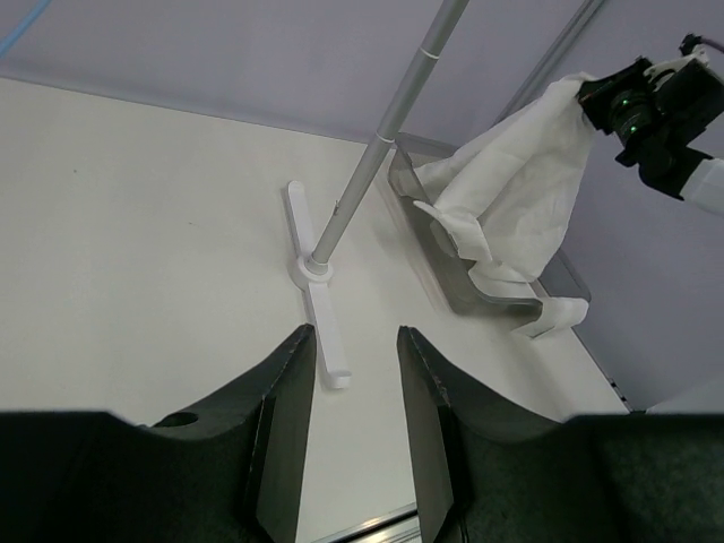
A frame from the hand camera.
<question>distance from camera to pixel [700, 204], in inches? Digits only.</question>
<answer>20.0</answer>
<question>Give the depth of pixel [412, 516] relative to the camera. Measure in inches. Digits only.</question>
<answer>19.3</answer>
<question>Pixel [312, 369] closer than 8 in to the lens?</question>
<answer>Yes</answer>
<question>Pixel [68, 36] — depth, in inches? Digits only.</question>
<answer>25.6</answer>
<question>Give me the range from the camera to pixel [198, 313]. Measure in inches. Digits only.</question>
<answer>21.0</answer>
<question>From where this photo was taken, how far away is pixel [332, 316], in inches? Digits only.</question>
<answer>23.6</answer>
